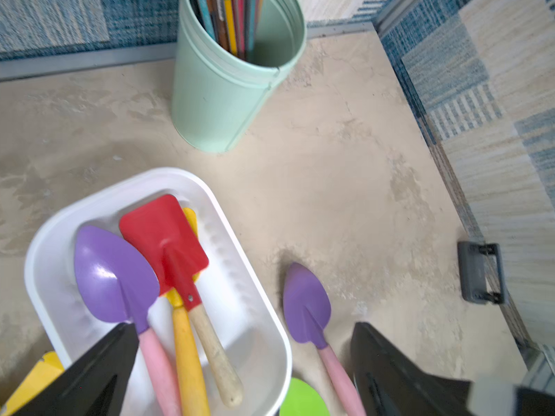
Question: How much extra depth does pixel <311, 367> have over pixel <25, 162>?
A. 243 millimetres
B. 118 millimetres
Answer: B

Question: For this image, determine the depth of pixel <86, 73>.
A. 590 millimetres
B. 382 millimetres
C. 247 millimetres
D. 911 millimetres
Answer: C

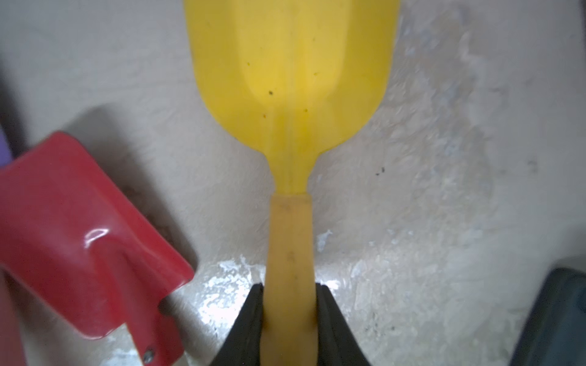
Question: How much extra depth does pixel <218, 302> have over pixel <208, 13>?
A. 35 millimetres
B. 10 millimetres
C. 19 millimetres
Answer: A

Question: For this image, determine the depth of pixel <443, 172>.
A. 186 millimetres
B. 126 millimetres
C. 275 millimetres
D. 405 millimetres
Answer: B

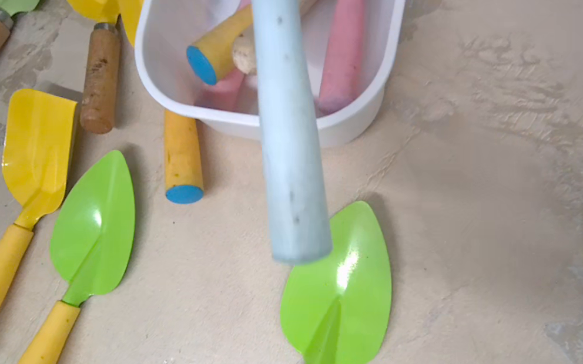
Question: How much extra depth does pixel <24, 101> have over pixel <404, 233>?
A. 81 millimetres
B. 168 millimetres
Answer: A

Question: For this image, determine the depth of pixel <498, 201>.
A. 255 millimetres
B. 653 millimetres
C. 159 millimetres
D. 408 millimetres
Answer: A

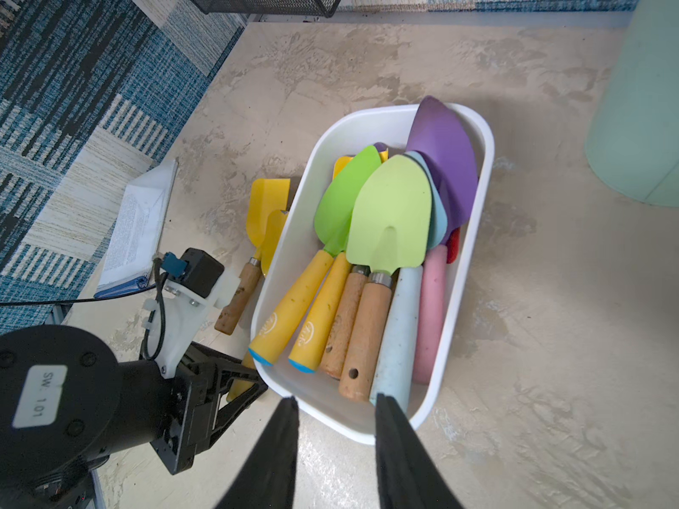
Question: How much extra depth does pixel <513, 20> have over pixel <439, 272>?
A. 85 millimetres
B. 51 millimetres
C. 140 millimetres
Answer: A

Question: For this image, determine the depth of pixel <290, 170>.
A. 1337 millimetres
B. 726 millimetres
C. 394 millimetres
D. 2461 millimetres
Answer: C

